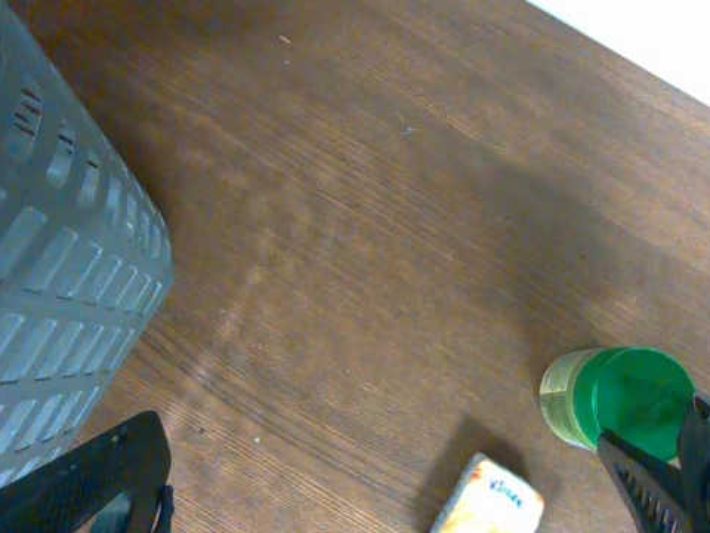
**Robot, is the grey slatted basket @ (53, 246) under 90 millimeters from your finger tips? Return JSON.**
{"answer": false}

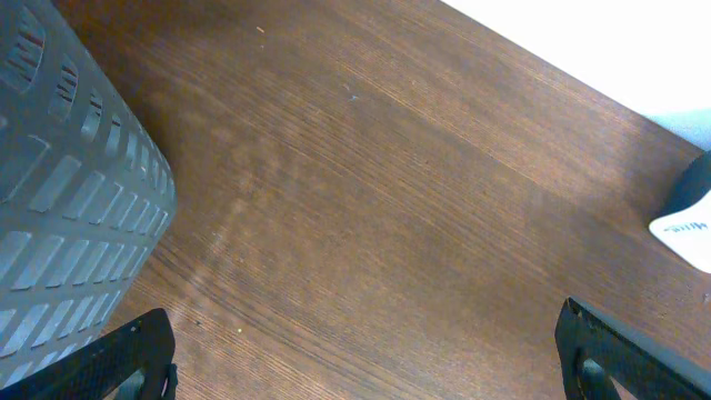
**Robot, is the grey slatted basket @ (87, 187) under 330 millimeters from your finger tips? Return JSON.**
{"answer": true}

